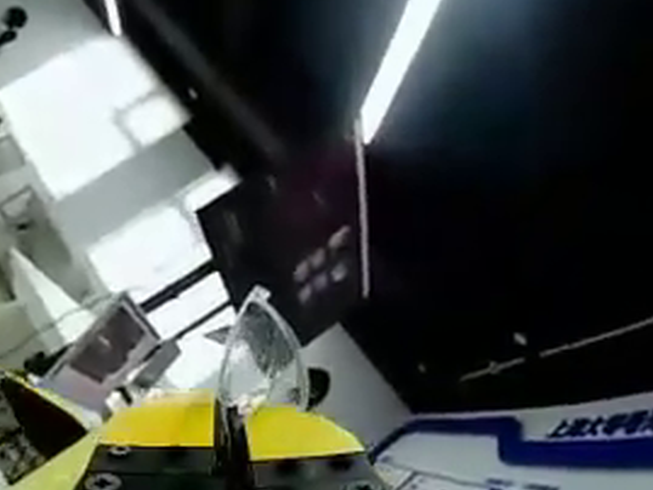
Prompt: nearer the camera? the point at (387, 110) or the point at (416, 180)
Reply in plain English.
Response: Of the point at (387, 110) and the point at (416, 180), the lower depth value goes to the point at (387, 110).

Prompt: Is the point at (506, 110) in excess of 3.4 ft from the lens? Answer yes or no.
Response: Yes

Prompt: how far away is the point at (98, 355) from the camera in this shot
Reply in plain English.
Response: From where the picture was taken, the point at (98, 355) is about 3.0 ft away.

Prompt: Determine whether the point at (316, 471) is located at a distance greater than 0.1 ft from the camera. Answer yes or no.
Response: Yes

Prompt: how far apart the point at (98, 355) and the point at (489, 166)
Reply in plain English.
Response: The distance separating the point at (98, 355) and the point at (489, 166) is roughly 7.3 ft.

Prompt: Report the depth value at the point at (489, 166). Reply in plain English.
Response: The point at (489, 166) is at a depth of 8.6 ft.

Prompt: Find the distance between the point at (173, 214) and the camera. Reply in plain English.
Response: In this image, the depth of the point at (173, 214) is roughly 16.3 ft.

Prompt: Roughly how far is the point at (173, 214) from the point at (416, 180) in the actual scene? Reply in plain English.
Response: The point at (173, 214) and the point at (416, 180) sit about 9.1 ft from each other.

